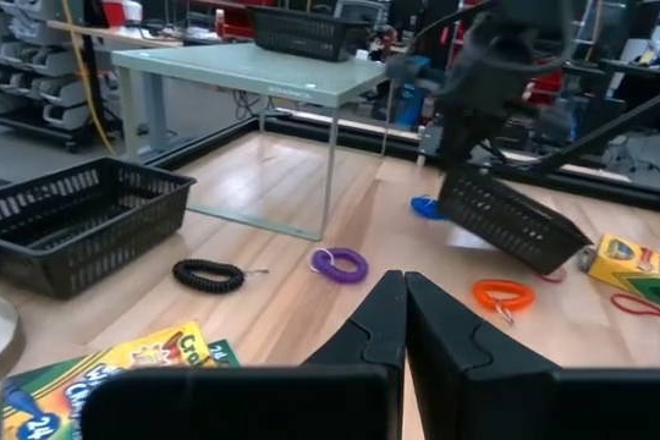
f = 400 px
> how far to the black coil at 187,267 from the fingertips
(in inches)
11.2 inches
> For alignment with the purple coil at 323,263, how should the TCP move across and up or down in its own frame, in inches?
left by 2.1 inches and down by 4.3 inches
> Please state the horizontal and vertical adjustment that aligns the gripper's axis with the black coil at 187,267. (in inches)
left by 6.6 inches and down by 3.8 inches
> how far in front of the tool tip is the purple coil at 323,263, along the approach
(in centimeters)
24.6 centimeters
